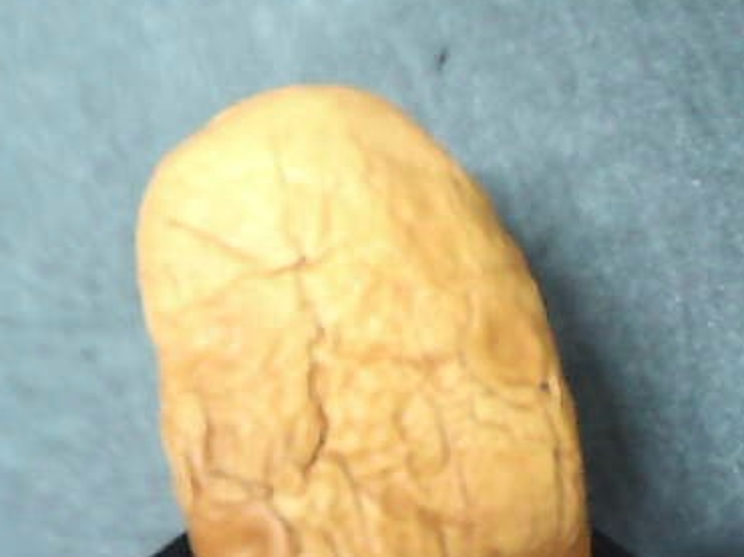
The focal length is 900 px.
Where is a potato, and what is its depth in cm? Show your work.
Pixel: (360, 445)
Edges: (180, 500), (566, 386)
Size in pixels = sqrt((566 - 180)^2 + (500 - 386)^2) = 402 px
Actual size: about 4.7 cm
Depth = focal length * actual size / size in pixels = 900 * 4.7 / 402 = 10.5 cm
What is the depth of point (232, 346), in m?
0.107
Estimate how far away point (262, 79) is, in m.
0.165
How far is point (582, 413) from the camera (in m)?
0.148
